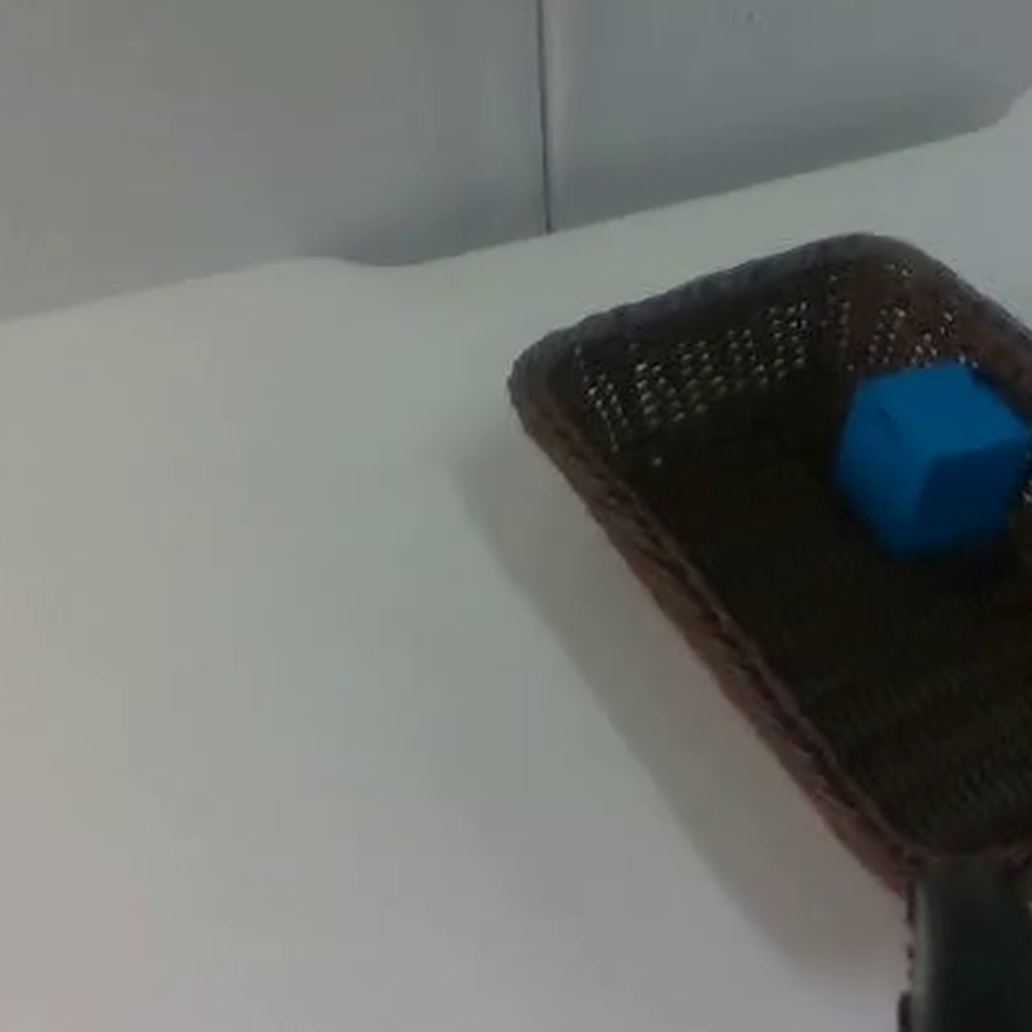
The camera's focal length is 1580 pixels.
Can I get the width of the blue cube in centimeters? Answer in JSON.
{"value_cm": 8}
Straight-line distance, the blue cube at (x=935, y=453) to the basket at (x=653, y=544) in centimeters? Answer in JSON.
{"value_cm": 11}
